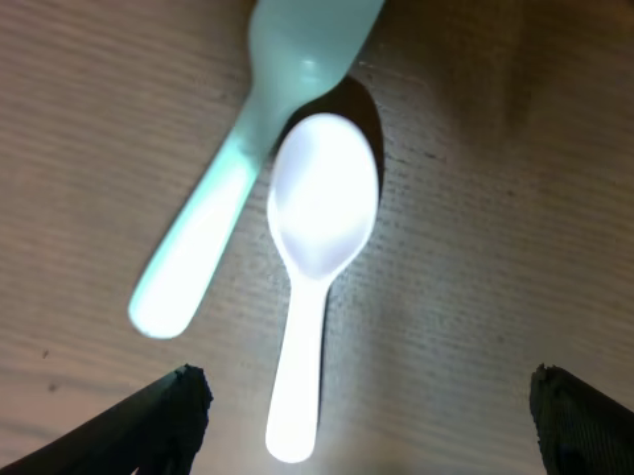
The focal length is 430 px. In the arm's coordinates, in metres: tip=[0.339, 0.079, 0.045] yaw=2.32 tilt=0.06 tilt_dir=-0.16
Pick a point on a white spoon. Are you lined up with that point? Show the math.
White spoon: pixel (325, 182)
Going straight down, the gripper lands at: (370, 258)
Offset right in the image ≈ -0.012 m
Offset up in the image ≈ 0.031 m
Image right, in the arm's axes = (cos(yaw), sin(yaw)) = (cos(2.32), sin(2.32)) = (-0.681, 0.732)
Image up, in the arm's axes = (-sin(yaw), cos(yaw)) = (-0.732, -0.681)
Move = offset right · image right + offset up · image up = -0.012 · (-0.681, 0.732) + 0.031 · (-0.732, -0.681) = (-0.015, -0.030) m
Target = tip + move = (0.339, 0.079) + (-0.015, -0.030) = (0.324, 0.049) m
Distance to move = √((-0.015)² + (-0.030)²) = 0.034 m
Lined up (within 0.02 m)? 0.034 ≥ 0.02, so no
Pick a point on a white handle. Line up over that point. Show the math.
White handle: pixel (292, 413)
Going straight down, the gripper lands at: (370, 258)
Offset right in the image ≈ -0.031 m
Offset up in the image ≈ -0.075 m
Image right, in the arm's axes = (cos(yaw), sin(yaw)) = (cos(2.32), sin(2.32)) = (-0.681, 0.732)
Image up, in the arm's axes = (-sin(yaw), cos(yaw)) = (-0.732, -0.681)
Move = offset right · image right + offset up · image up = -0.031 · (-0.681, 0.732) + (-0.075) · (-0.732, -0.681) = (0.076, 0.028) m
Target = tip + move = (0.339, 0.079) + (0.076, 0.028) = (0.415, 0.107) m
Distance to move = √(0.076² + 0.028²) = 0.081 m
Already lined up (within 0.02 m)? 0.081 ≥ 0.02, so no
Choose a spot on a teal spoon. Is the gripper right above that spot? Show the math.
Teal spoon: pixel (307, 34)
Going straight down, the gripper lands at: (370, 258)
Offset right in the image ≈ -0.015 m
Offset up in the image ≈ 0.069 m
Image right, in the arm's axes = (cos(yaw), sin(yaw)) = (cos(2.32), sin(2.32)) = (-0.681, 0.732)
Image up, in the arm's axes = (-sin(yaw), cos(yaw)) = (-0.732, -0.681)
Move = offset right · image right + offset up · image up = -0.015 · (-0.681, 0.732) + 0.069 · (-0.732, -0.681) = (-0.040, -0.058) m
Target = tip + move = (0.339, 0.079) + (-0.040, -0.058) = (0.299, 0.021) m
Distance to move = √((-0.040)² + (-0.058)²) = 0.070 m
Lined up (within 0.02 m)? 0.070 ≥ 0.02, so no
